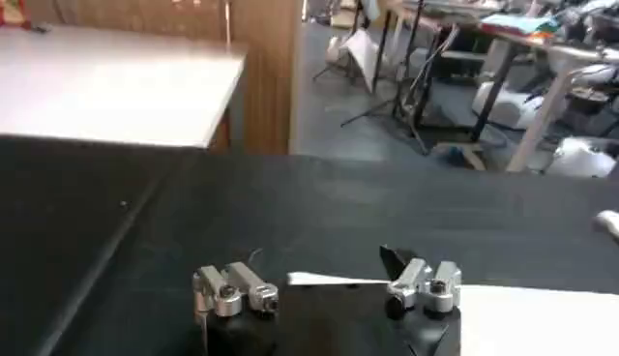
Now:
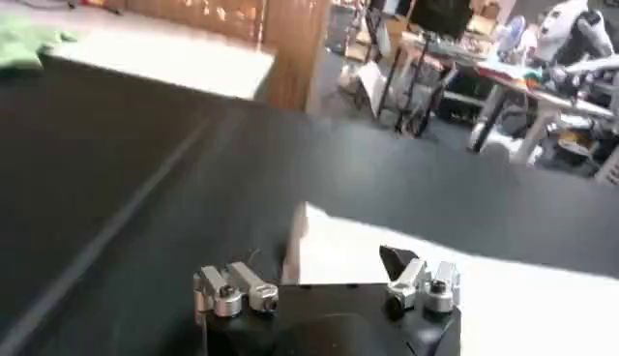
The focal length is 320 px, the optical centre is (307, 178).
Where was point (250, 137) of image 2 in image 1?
[206, 228]
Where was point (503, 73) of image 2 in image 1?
[512, 28]
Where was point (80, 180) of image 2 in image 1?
out of view
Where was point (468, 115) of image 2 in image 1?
[469, 73]
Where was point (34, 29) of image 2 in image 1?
out of view
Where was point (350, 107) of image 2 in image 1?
[343, 83]
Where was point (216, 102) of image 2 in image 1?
[158, 161]
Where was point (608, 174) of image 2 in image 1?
out of view
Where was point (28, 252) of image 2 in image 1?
out of view
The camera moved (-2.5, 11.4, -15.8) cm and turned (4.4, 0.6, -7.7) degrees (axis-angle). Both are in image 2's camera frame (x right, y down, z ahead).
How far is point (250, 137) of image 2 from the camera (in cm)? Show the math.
Same point in image 1: (206, 228)
Lens distortion: small
Without the rotation = (206, 228) rotated by (-4.4, -0.6, 7.7) degrees = (193, 239)
Parallax in y = 239 - 137 = 102 px
Pixels from centre = 239 - 178 = 61 px
Depth = (focal length * move down - pixels from centre * move ahead) / parallax = (320 * 11.4 - 61 * (-15.8)) / 102 = (3648 - (-963.8)) / 102 = 4611.8 / 102 = 45.2 cm
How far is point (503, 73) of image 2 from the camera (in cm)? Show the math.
Same point in image 1: (512, 28)
Lens distortion: small
Without the rotation = (512, 28) rotated by (-4.4, -0.6, 7.7) degrees = (517, 85)
Parallax in x = 517 - 503 = 14 px
Pixels from centre = 517 - 307 = 210 px
Depth = (focal length * move right - pixels from centre * move ahead) / parallax = (320 * (-2.5) - 210 * (-15.8)) / 14 = (-800 - (-3318)) / 14 = 2518 / 14 = 179.9 cm
